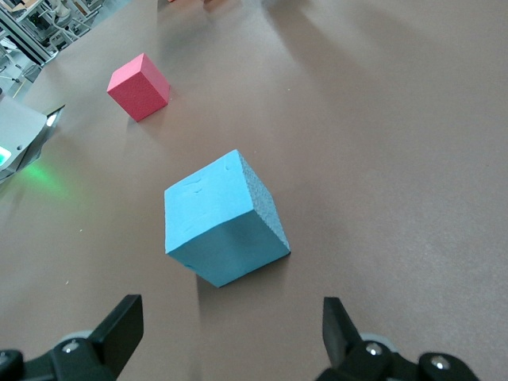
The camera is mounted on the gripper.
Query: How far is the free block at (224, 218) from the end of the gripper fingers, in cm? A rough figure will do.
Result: 5 cm
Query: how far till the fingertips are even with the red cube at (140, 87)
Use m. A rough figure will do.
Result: 0.29 m
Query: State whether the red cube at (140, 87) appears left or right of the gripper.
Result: left
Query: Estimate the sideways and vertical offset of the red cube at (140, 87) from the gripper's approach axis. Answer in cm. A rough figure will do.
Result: 15 cm left; 17 cm up
